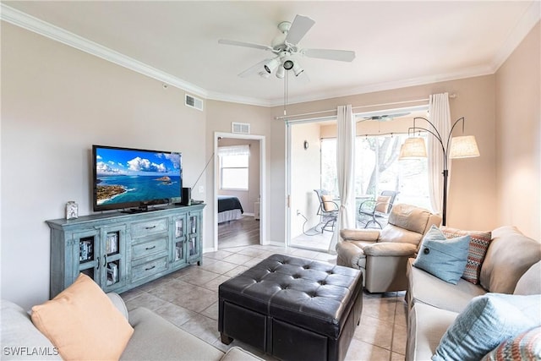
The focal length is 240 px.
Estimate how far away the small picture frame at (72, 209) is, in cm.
253.7
